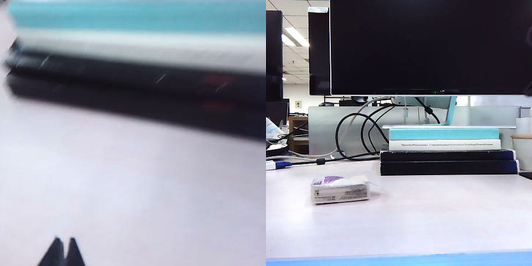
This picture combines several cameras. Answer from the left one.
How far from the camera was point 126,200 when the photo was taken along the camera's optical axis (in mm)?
274

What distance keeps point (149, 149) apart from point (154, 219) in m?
0.064

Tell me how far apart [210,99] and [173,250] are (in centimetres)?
12.1

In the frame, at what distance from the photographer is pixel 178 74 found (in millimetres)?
282

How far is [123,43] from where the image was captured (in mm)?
291

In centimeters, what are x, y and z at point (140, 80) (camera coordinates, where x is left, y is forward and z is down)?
(-0.6, 29.3, -4.7)

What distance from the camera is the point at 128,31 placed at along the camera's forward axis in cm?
28.7

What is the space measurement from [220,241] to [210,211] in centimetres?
2.3

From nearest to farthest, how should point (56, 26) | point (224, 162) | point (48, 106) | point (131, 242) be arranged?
1. point (131, 242)
2. point (224, 162)
3. point (56, 26)
4. point (48, 106)

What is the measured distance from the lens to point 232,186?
265 mm

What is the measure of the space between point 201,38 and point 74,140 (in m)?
0.149

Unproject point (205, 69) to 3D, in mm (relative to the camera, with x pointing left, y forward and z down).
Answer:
(-59, 277, -52)

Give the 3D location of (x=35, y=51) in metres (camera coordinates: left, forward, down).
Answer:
(0.103, 0.339, -0.086)

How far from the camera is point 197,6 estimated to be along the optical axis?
255 millimetres

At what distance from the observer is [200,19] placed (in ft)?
0.849

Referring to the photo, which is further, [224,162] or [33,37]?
[33,37]

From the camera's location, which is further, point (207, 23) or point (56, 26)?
point (56, 26)

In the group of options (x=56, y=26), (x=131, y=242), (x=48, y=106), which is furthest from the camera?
(x=48, y=106)

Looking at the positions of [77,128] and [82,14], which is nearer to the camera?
[82,14]

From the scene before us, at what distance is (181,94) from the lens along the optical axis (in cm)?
28.6

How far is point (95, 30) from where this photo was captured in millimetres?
298

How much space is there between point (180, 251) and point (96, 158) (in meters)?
0.108

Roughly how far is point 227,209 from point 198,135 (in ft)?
0.227
